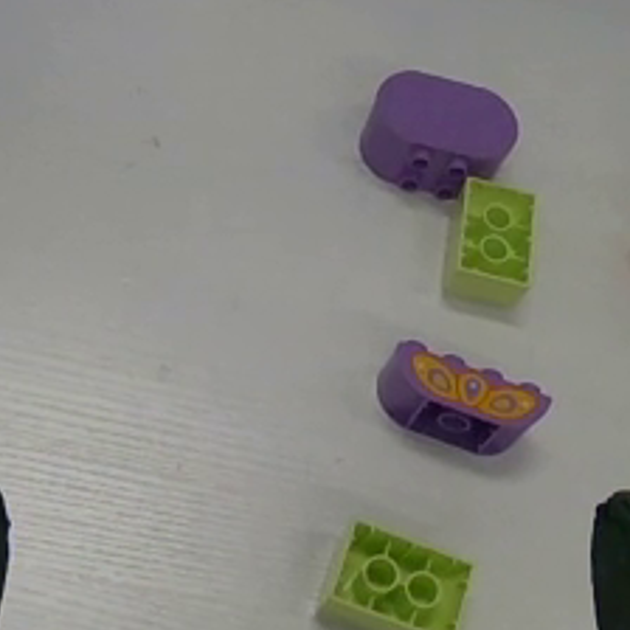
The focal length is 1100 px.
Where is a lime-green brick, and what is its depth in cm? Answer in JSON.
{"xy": [496, 220], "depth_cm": 46.7}
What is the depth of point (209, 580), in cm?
39.3
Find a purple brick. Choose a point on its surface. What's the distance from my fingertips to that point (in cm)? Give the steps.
Where the fingertips would meet: at (291, 513), depth: about 14.9 cm
Purple brick: at (434, 130), depth: about 45.8 cm
Ahead = object depth - fingertip depth = 45.8 - 14.9 = 30.9 cm
Right of the fingertips: about 4.8 cm
Down from the fingertips: about -12.4 cm
Total distance = sqrt(ahead^2 + right^2 + down^2) = sqrt(30.9^2 + 4.8^2 + (-12.4)^2) = 33.6 cm
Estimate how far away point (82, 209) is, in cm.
44.4
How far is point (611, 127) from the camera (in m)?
0.523
